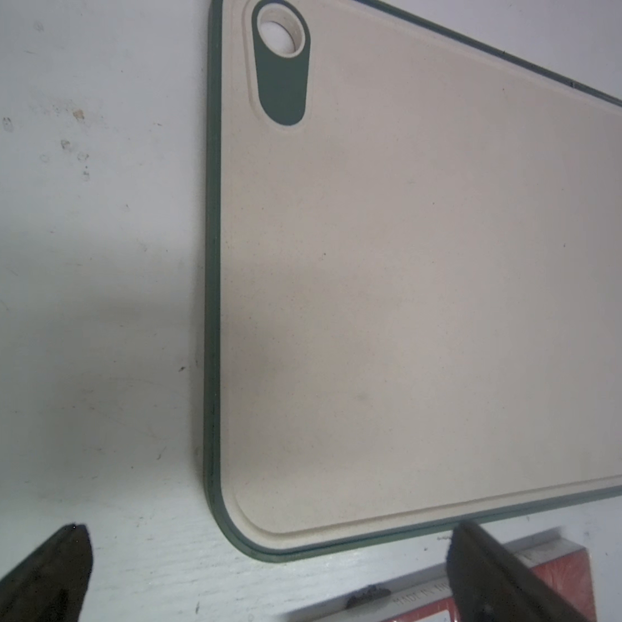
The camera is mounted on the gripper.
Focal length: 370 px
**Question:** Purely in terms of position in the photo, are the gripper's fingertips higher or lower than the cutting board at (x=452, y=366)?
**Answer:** lower

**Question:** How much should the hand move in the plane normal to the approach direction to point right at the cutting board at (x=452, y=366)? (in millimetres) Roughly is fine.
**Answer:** right 104mm; down 28mm

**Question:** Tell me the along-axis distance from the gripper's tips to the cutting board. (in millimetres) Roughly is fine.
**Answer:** about 121mm

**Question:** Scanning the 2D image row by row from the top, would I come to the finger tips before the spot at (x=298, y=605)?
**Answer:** yes

